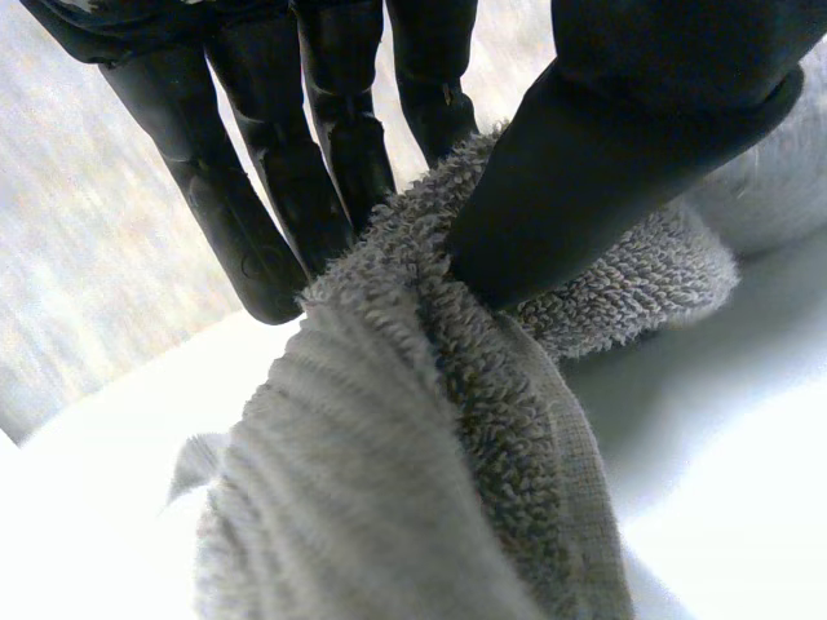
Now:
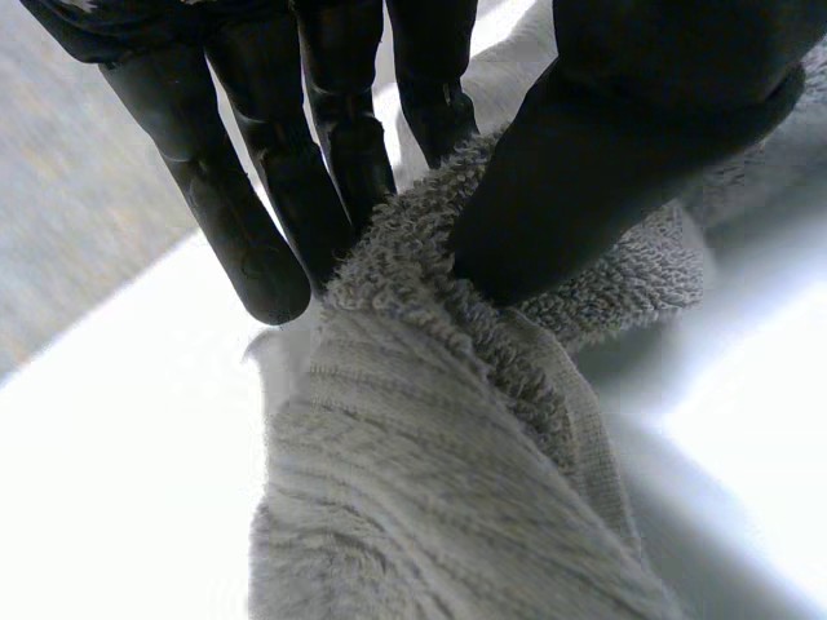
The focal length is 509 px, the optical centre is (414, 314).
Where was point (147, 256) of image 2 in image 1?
[197, 327]
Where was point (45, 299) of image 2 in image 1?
[107, 352]
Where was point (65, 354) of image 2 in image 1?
[110, 401]
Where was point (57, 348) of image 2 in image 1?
[106, 395]
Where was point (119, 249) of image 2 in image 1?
[175, 319]
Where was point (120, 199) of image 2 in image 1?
[185, 278]
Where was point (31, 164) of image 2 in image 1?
[123, 244]
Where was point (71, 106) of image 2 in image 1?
[163, 203]
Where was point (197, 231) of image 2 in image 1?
[242, 312]
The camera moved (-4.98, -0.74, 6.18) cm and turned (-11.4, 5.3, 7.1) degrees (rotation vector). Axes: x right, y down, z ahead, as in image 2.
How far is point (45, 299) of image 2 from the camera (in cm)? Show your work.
Same point in image 1: (107, 352)
Lens distortion: small
With the camera's turn undone = (107, 352) rotated by (11.4, -5.3, -7.1) degrees = (41, 293)
Disparity in y = 293 - 299 = -6 px, too small to triangulate
Estimated depth ≈ 56.9 cm
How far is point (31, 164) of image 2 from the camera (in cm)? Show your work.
Same point in image 1: (123, 244)
Lens distortion: small
With the camera's turn undone = (123, 244) rotated by (11.4, -5.3, -7.1) degrees = (28, 173)
Disparity in y = 173 - 164 = 9 px, too small to triangulate
Estimated depth ≈ 52.3 cm
